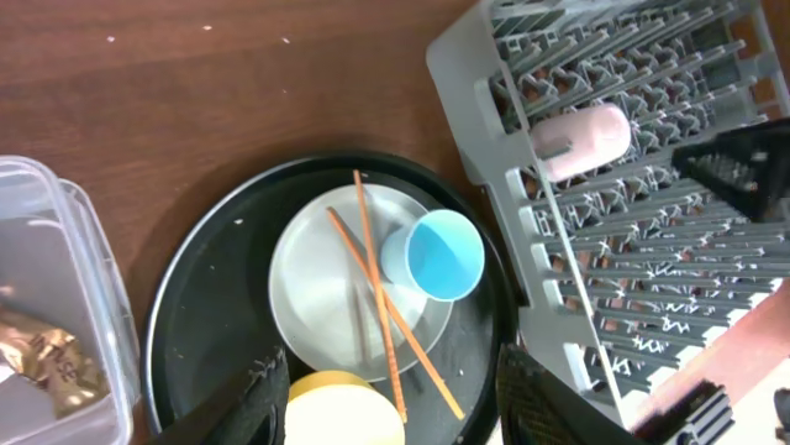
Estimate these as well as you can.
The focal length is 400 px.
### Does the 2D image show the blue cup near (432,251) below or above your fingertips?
Above.

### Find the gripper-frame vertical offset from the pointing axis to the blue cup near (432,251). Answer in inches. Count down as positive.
4.5

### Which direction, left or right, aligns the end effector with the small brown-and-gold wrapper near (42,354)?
left

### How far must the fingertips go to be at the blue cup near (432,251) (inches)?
11.0

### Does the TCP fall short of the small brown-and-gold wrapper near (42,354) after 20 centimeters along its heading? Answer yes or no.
No.

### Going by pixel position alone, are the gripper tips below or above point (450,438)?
Above.

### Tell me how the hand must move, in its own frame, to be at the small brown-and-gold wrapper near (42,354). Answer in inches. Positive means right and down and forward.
(-9.8, 5.2, 5.5)

